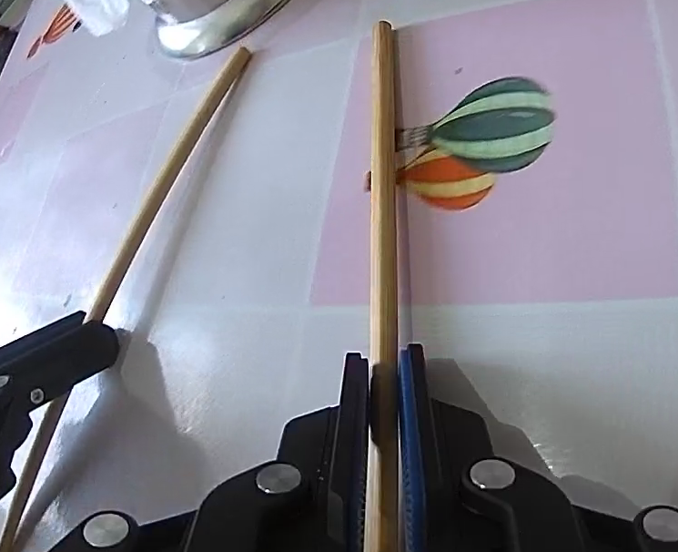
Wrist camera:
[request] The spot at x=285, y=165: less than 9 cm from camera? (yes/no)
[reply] no
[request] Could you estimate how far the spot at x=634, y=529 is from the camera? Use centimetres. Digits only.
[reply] 7
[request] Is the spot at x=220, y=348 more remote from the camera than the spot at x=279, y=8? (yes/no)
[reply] no
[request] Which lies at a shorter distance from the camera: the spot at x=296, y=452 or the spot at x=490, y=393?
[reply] spot at x=296, y=452
